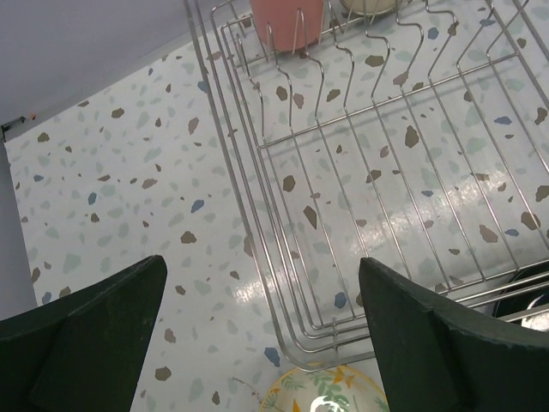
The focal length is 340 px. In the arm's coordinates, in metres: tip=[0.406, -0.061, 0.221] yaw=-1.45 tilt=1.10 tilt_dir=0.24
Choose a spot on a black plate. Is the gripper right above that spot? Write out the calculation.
Black plate: pixel (511, 305)
Spot straight below the gripper: (316, 279)
Offset right in the image: about 0.175 m
Offset up in the image: about -0.024 m
Image right, in the arm's axes = (cos(yaw), sin(yaw)) = (cos(-1.45), sin(-1.45)) = (0.121, -0.993)
Image up, in the arm's axes = (-sin(yaw), cos(yaw)) = (0.993, 0.121)
Move = offset right * image right + offset up * image up = 0.175 * (0.121, -0.993) + (-0.024) * (0.993, 0.121) = (-0.003, -0.177) m
Goal = tip + move = (0.406, -0.061) + (-0.003, -0.177) = (0.403, -0.238) m
Distance to move = sqrt((-0.003)^2 + (-0.177)^2) = 0.177 m
Lined up (within 0.02 m)? 0.177 >= 0.02, so no
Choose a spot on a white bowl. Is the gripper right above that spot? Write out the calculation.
White bowl: pixel (340, 390)
Spot straight below the gripper: (316, 279)
Offset right in the image: about 0.021 m
Offset up in the image: about -0.102 m
Image right, in the arm's axes = (cos(yaw), sin(yaw)) = (cos(-1.45), sin(-1.45)) = (0.121, -0.993)
Image up, in the arm's axes = (-sin(yaw), cos(yaw)) = (0.993, 0.121)
Move = offset right * image right + offset up * image up = 0.021 * (0.121, -0.993) + (-0.102) * (0.993, 0.121) = (-0.099, -0.033) m
Goal = tip + move = (0.406, -0.061) + (-0.099, -0.033) = (0.307, -0.094) m
Distance to move = sqrt((-0.099)^2 + (-0.033)^2) = 0.104 m
Lined up (within 0.02 m)? 0.104 >= 0.02, so no
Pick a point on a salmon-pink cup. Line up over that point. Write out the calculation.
Salmon-pink cup: pixel (279, 13)
Spot straight below the gripper: (316, 279)
Offset right in the image: about -0.020 m
Offset up in the image: about 0.254 m
Image right, in the arm's axes = (cos(yaw), sin(yaw)) = (cos(-1.45), sin(-1.45)) = (0.121, -0.993)
Image up, in the arm's axes = (-sin(yaw), cos(yaw)) = (0.993, 0.121)
Move = offset right * image right + offset up * image up = -0.020 * (0.121, -0.993) + 0.254 * (0.993, 0.121) = (0.250, 0.051) m
Goal = tip + move = (0.406, -0.061) + (0.250, 0.051) = (0.656, -0.010) m
Distance to move = sqrt(0.250^2 + 0.051^2) = 0.255 m
Lined up before moving (within 0.02 m)? 0.255 >= 0.02, so no
